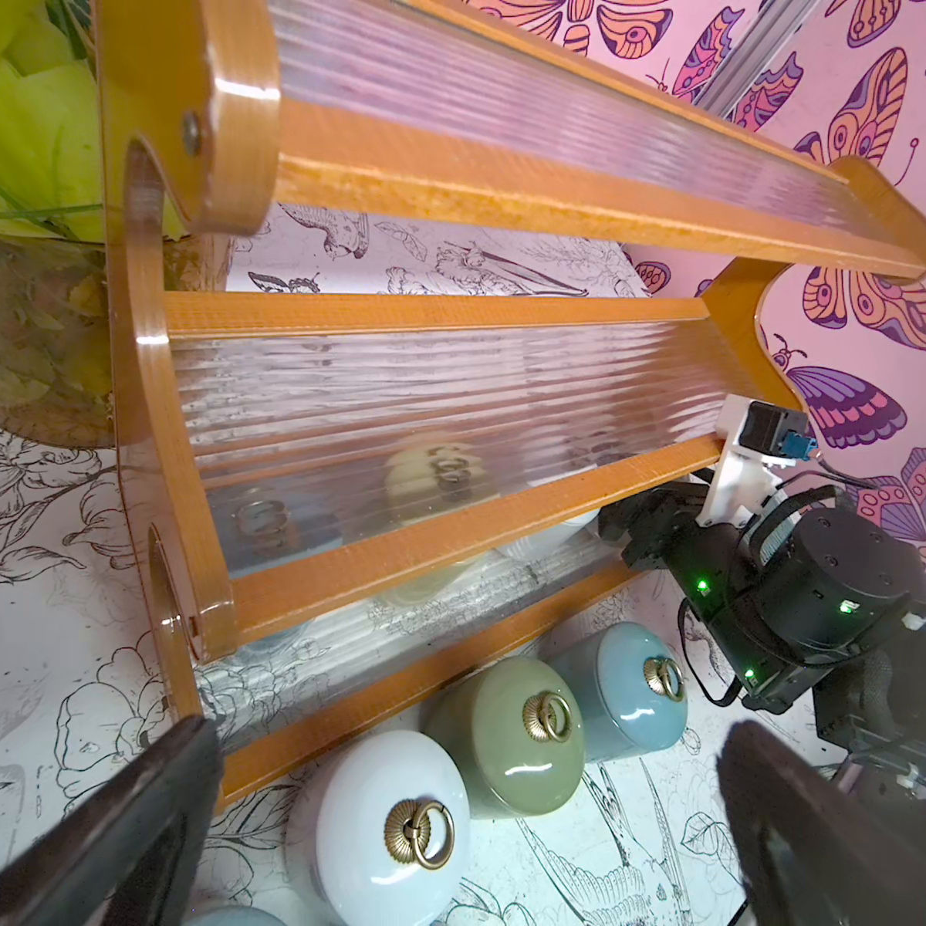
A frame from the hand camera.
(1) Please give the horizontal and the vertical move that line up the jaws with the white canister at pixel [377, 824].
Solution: About 4.2 cm left and 15.1 cm down.
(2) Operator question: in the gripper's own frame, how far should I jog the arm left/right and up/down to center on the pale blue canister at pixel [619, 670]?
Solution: Move 9.3 cm right and 17.7 cm down.
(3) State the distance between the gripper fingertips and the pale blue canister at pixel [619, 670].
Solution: Around 26.5 cm, I'd say.
